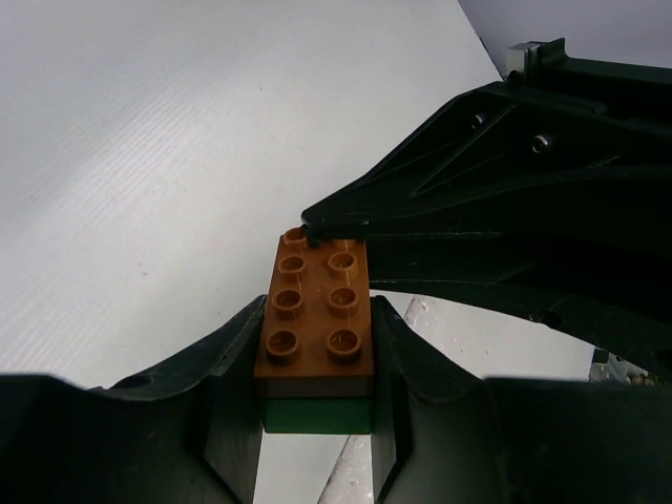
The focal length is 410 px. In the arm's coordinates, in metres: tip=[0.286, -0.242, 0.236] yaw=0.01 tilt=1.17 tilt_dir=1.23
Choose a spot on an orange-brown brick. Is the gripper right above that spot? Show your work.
Orange-brown brick: at (316, 349)
Where the gripper would land: (152, 315)
Offset right in the picture: about -0.023 m, ignoring height (the point only appears right of the landing spot because of the viewpoint)
Offset up in the picture: about -0.014 m
Picture right, in the arm's axes = (cos(yaw), sin(yaw)) = (cos(0.01), sin(0.01)) = (1.000, 0.010)
Picture up, in the arm's axes = (-sin(yaw), cos(yaw)) = (-0.010, 1.000)
Move = offset right * picture right + offset up * picture up = -0.023 * (1.000, 0.010) + (-0.014) * (-0.010, 1.000) = (-0.023, -0.014) m
New position = tip + move = (0.286, -0.242) + (-0.023, -0.014) = (0.263, -0.256) m
Length of the move = sqrt((-0.023)^2 + (-0.014)^2) = 0.027 m
Lined up (within 0.02 m)? 0.027 >= 0.02, so no
